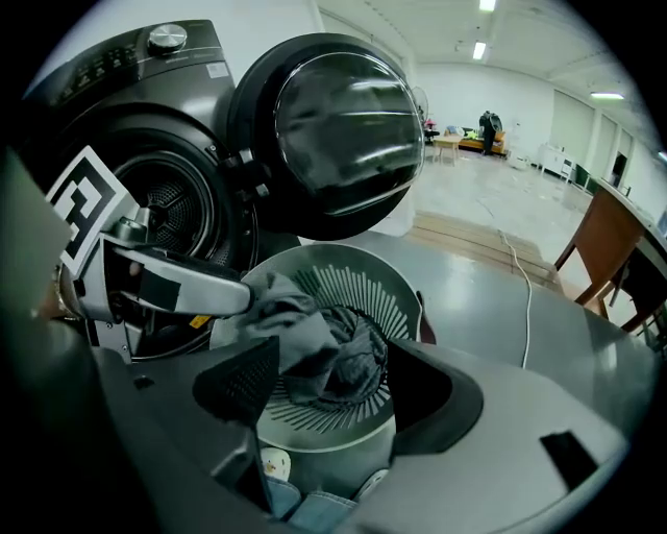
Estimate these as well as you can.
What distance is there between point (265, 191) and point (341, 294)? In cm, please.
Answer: 31.2 cm or so.
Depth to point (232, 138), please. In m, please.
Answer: Around 0.189 m.
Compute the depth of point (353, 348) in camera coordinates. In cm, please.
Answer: It's about 34.0 cm away.
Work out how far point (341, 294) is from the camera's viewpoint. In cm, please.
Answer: That's 42.8 cm.
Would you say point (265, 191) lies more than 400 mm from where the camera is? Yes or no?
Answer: No.
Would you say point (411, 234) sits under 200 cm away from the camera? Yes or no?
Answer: Yes.
